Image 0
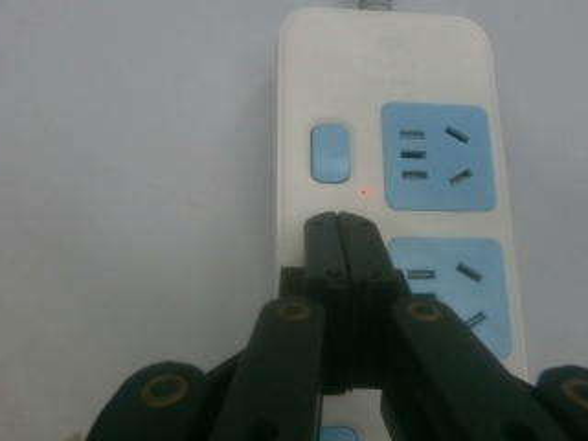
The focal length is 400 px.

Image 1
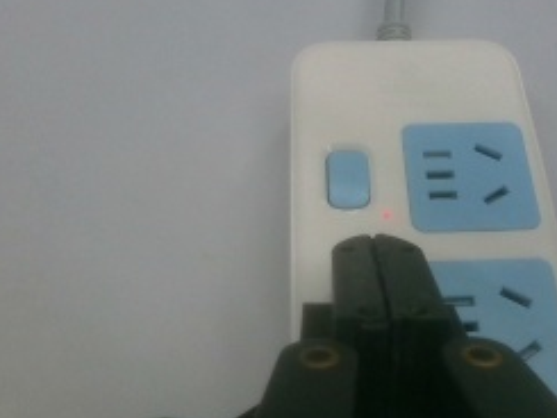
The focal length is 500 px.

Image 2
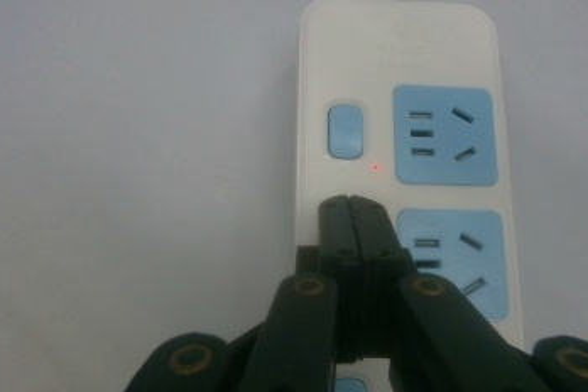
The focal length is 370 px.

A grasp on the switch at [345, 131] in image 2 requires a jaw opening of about 11 mm.
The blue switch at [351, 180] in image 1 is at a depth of 136 mm.
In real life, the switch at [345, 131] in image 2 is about 18 mm long.
